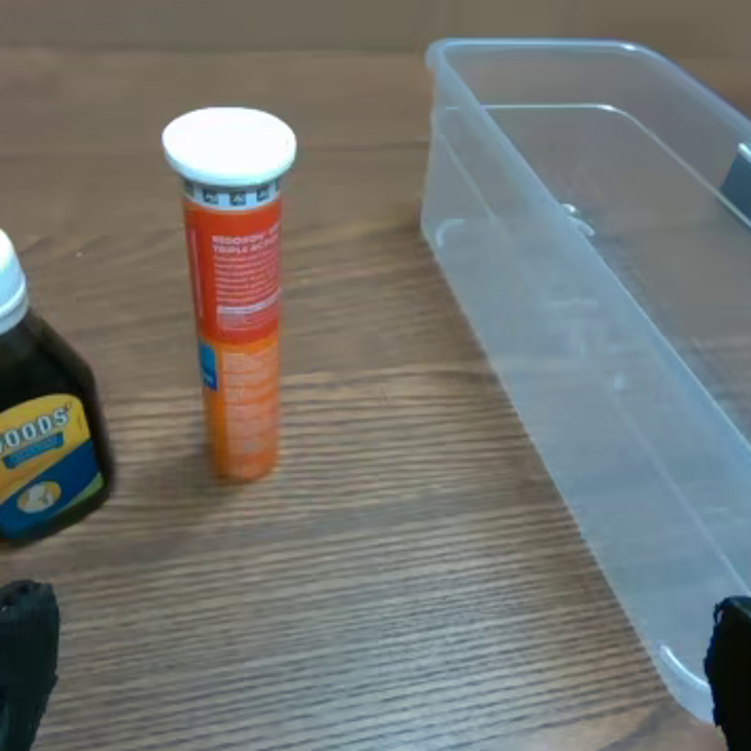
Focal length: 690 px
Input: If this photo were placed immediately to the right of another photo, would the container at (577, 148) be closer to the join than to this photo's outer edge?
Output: No
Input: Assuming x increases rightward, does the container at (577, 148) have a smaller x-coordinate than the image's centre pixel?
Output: No
